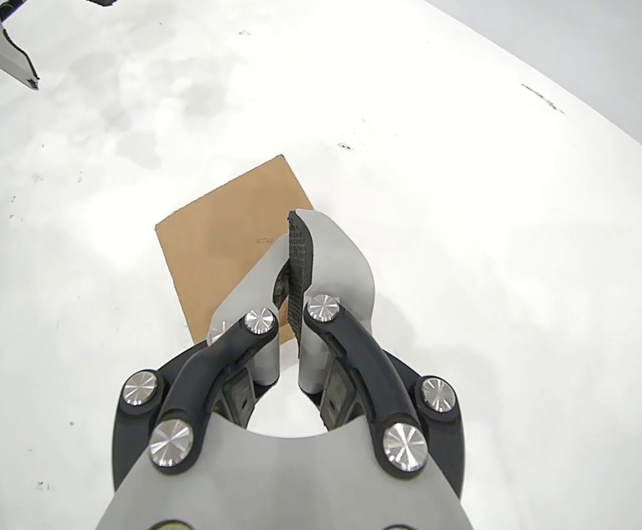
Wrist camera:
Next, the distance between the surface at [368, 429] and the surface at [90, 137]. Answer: 14.9 inches or so.
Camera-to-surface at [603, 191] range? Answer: I'd estimate 8.2 inches.
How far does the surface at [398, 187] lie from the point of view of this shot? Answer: Maybe 9.1 inches.
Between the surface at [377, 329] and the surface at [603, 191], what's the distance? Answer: About 7.0 inches, straight-line.
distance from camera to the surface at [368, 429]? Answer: Estimated at 2.7 inches.
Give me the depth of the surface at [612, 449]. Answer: Depth: 7.1 inches.
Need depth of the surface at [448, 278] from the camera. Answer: About 8.4 inches.
